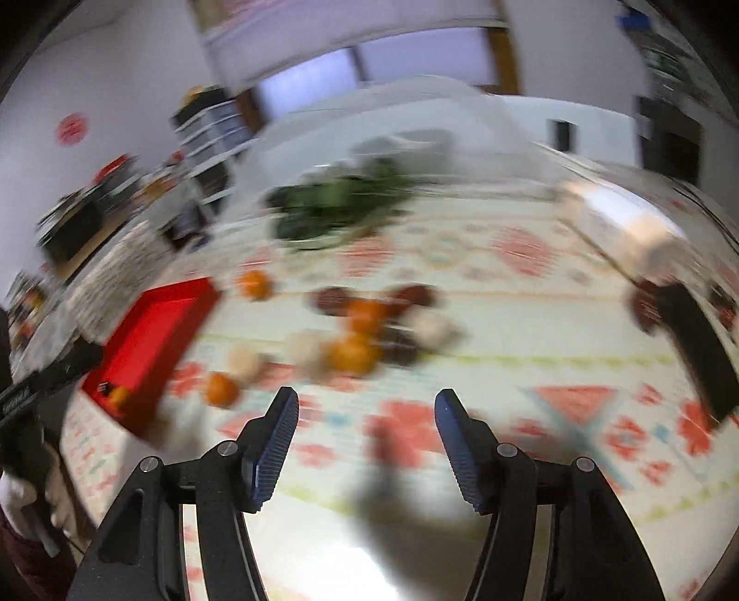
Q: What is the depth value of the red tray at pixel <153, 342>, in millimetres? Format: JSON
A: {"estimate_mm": 348}
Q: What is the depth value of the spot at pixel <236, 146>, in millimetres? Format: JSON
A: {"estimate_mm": 1236}
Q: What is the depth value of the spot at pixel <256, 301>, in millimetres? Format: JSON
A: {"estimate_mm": 334}
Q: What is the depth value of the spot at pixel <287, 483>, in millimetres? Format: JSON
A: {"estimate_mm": 171}
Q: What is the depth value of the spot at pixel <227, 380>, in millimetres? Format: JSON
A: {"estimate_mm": 224}
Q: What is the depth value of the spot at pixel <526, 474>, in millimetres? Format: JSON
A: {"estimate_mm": 60}
